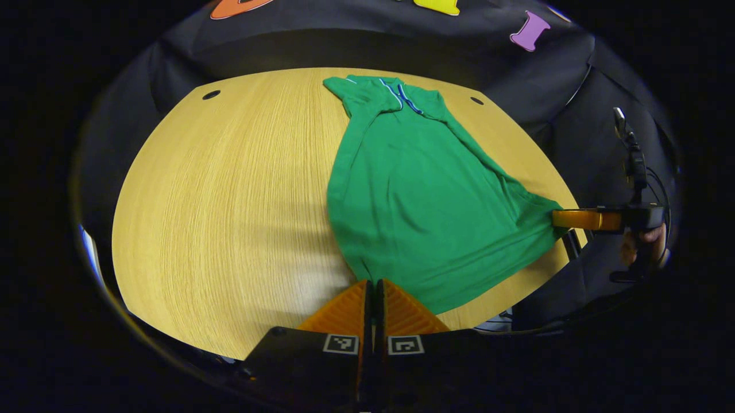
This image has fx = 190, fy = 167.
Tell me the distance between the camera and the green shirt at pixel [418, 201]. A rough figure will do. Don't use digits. Twenty-two centimetres.
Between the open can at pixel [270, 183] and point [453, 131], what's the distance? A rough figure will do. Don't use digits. No open can in this image.
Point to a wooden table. [229, 201]
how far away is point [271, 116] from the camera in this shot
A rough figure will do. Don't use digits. Twenty-six centimetres.
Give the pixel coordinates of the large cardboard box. Not visible.
